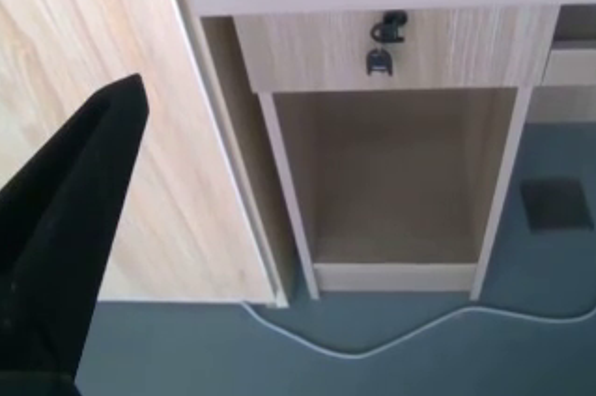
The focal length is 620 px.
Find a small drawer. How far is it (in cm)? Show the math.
Position in the image: (468, 47)
Edges: (244, 54), (549, 46)
Apparent span = √((549 − 244)² + (54 − 46)²) = 305 px
Physical span ≈ 27.7 cm
Depth = focal length × physical span ÷ apparent span = 620 × 27.7 ÷ 305 = 56.3 cm
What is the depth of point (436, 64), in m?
0.58
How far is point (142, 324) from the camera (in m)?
1.03
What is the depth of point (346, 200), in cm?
101.4
